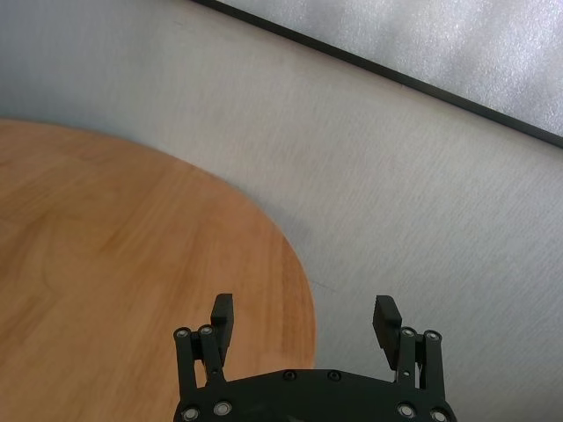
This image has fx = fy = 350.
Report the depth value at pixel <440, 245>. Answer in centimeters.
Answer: About 54.0 cm
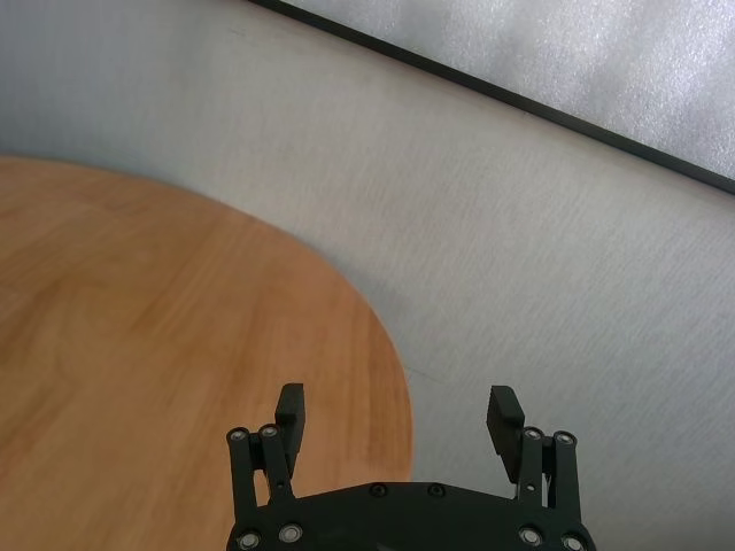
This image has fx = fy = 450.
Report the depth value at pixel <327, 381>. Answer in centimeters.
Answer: About 37.4 cm
